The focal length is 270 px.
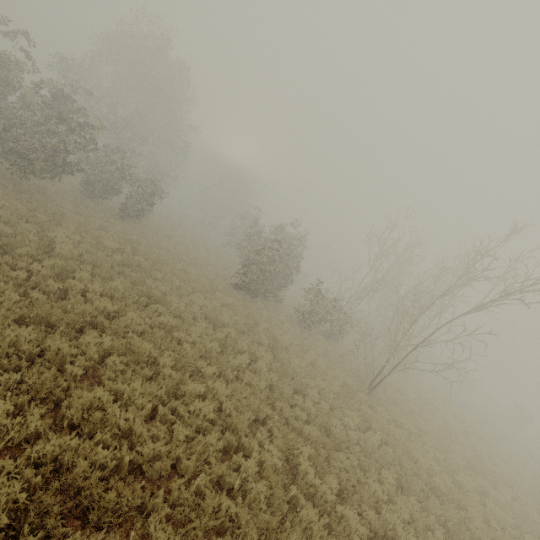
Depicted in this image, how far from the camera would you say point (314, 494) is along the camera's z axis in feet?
21.9

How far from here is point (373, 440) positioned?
30.6 ft

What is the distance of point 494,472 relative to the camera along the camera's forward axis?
13.5 meters

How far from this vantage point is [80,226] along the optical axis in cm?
1473

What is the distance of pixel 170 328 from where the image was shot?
9539mm

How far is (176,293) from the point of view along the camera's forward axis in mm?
13281

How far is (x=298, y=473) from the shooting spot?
6992 mm

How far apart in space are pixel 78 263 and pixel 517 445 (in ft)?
113

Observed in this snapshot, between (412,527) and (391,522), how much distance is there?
1456 mm

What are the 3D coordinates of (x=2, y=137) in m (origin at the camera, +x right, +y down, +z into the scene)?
(-14.26, -7.09, 14.41)

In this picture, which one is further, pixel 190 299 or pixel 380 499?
pixel 190 299

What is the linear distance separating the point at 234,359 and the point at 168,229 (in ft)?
72.0

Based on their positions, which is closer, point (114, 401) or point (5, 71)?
point (114, 401)

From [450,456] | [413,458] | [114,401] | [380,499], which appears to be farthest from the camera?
[450,456]

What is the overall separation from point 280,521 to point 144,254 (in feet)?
49.9

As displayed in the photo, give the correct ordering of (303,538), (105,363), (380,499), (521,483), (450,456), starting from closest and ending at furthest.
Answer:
(303,538) → (105,363) → (380,499) → (450,456) → (521,483)

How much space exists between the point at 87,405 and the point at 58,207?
14.7m

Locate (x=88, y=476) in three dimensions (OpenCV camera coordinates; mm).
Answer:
(-2812, 3191, 4176)

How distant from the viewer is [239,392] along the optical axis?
26.4ft

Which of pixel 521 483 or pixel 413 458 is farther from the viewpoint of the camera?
pixel 521 483

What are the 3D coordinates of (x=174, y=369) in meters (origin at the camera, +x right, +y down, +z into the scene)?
(-2.78, 2.88, 7.84)
